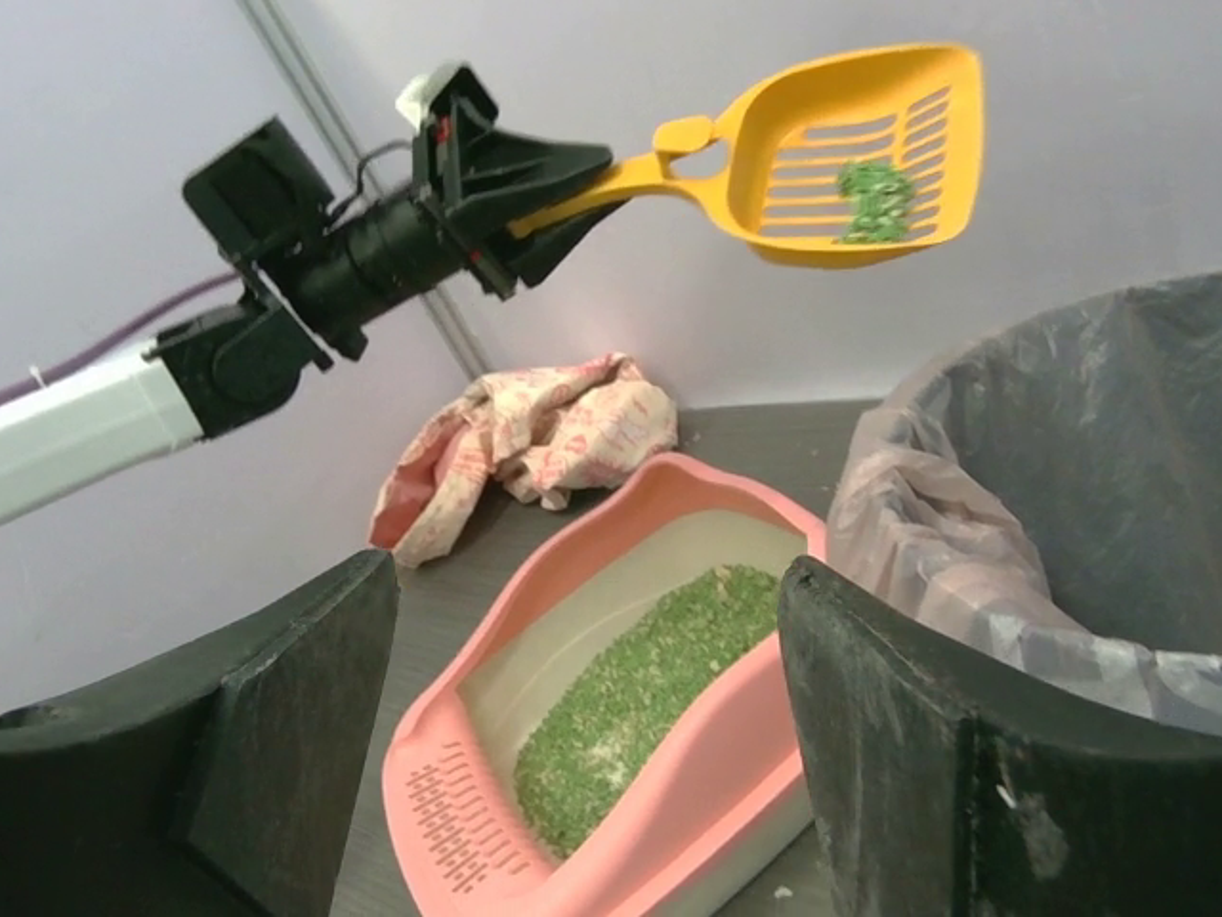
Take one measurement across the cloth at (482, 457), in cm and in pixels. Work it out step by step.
Actual size ~ 35.7 cm
Endpoints: (378, 499), (659, 388)
Size in the image = sqrt((659 - 378)**2 + (499 - 388)**2) = 302 px
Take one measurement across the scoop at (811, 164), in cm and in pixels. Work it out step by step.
Actual size ~ 18.0 cm
Endpoints: (583, 191), (981, 144)
Size in the image = sqrt((981 - 583)**2 + (191 - 144)**2) = 401 px
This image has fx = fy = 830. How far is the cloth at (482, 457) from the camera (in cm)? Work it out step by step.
Distance from the camera = focal length * actual size / size in the image = 830 * 35.7 / 302 = 98.1 cm
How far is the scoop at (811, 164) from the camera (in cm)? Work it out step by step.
Distance from the camera = focal length * actual size / size in the image = 830 * 18.0 / 401 = 37.3 cm
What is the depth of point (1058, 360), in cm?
38.1
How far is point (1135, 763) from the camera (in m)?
0.05
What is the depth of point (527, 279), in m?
0.45
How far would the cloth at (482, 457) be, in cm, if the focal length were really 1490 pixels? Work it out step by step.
Distance from the camera = focal length * actual size / size in the image = 1490 * 35.7 / 302 = 176.1 cm
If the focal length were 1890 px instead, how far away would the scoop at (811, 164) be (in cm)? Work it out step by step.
Distance from the camera = focal length * actual size / size in the image = 1890 * 18.0 / 401 = 84.8 cm
